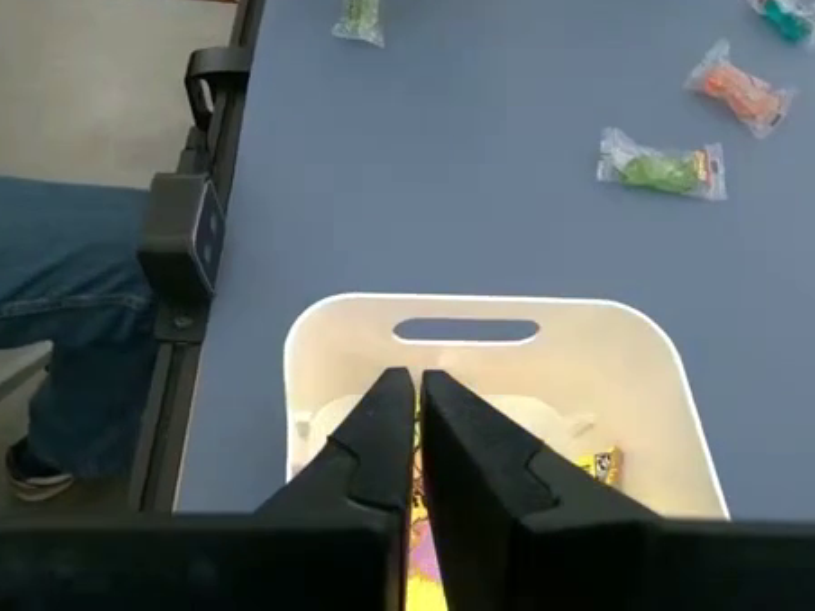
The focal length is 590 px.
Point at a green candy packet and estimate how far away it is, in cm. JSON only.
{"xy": [680, 172], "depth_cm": 35.7}
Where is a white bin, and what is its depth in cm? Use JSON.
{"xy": [592, 375], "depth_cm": 23.8}
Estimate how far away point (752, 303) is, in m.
0.320
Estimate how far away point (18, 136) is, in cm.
140.8
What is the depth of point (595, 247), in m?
0.329
